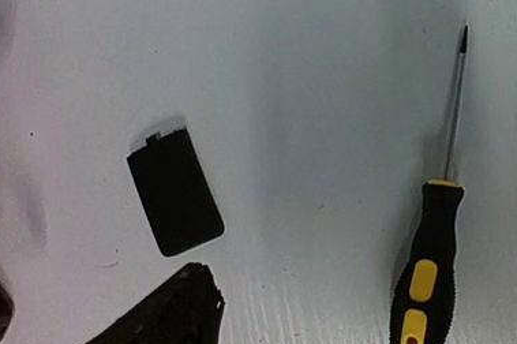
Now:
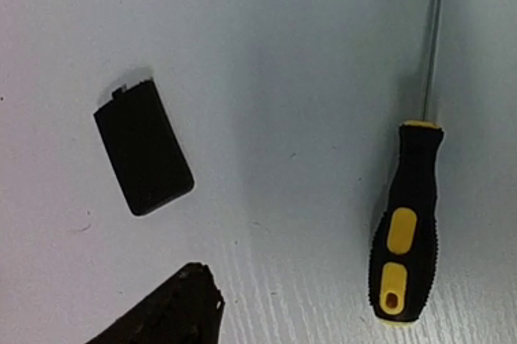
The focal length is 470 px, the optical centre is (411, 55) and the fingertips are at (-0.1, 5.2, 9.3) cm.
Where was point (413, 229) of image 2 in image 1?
[433, 279]
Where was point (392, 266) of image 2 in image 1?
[413, 313]
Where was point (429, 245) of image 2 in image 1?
[447, 293]
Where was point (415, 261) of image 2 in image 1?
[435, 308]
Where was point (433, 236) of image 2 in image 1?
[451, 286]
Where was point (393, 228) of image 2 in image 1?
[415, 278]
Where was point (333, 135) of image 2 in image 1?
[360, 190]
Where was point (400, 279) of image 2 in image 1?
[420, 324]
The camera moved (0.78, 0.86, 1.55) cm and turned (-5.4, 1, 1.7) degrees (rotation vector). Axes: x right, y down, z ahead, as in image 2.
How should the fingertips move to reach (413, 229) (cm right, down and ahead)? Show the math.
Match in image 1: (433, 279)
Lens distortion: too large to triangulate
Depth ≈ 17.1 cm
Right of the camera ≈ 0.1 cm
Down from the camera ≈ 6.6 cm
From the fingertips = (right, down, depth) − fingertips = (0.1, 6.6, 17.1) − (-0.1, 5.2, 9.3) = (0.2, 1.4, 7.8) cm
Would closing now pinch that exact spot? no
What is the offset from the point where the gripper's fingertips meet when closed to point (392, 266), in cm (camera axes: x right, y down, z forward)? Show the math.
Match in image 1: (413, 313)
Lens distortion: too large to triangulate
Depth ≈ 16.7 cm
Right of the camera ≈ -0.8 cm
Down from the camera ≈ 8.1 cm
From the fingertips = (right, down, depth) − fingertips = (-0.8, 8.1, 16.7) − (-0.1, 5.2, 9.3) = (-0.7, 2.9, 7.4) cm
Would closing now pinch that exact spot? no
